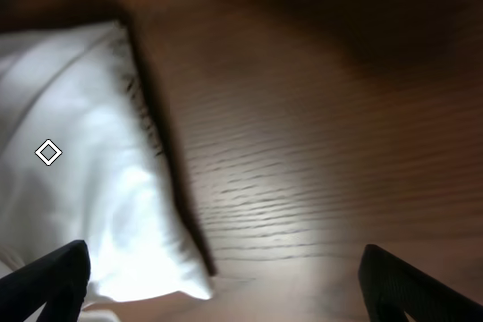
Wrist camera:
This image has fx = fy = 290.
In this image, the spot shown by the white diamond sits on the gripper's left.
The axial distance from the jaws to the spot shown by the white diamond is 9 centimeters.
